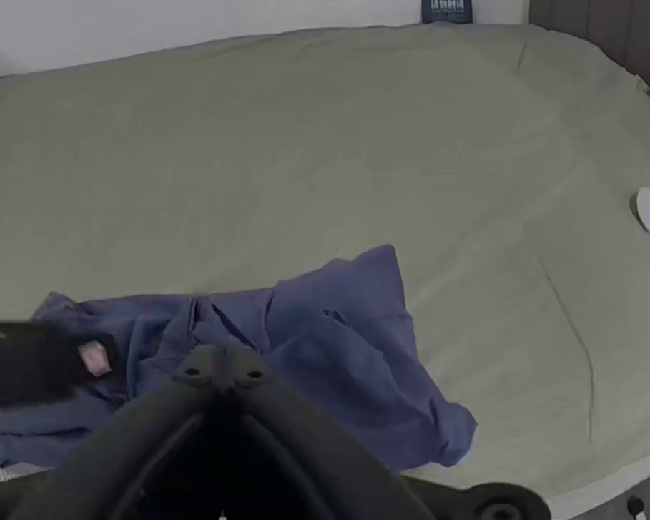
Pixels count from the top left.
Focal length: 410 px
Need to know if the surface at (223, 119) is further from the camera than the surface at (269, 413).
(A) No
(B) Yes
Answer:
B
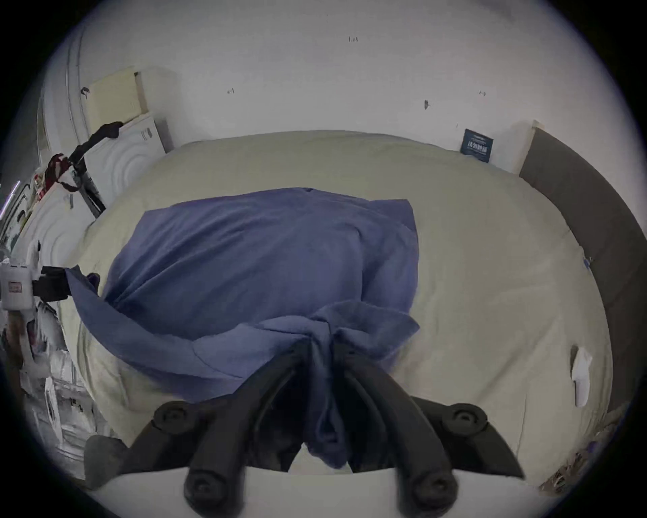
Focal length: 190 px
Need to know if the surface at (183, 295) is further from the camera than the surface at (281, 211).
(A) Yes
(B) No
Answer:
B
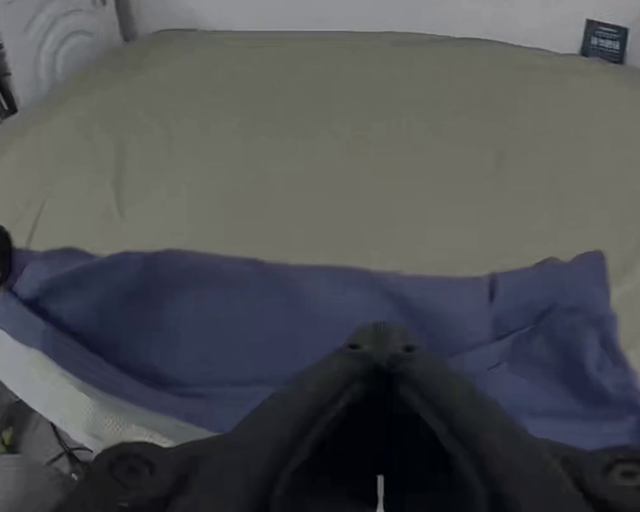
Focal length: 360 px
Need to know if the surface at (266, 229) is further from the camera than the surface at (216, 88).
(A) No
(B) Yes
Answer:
A
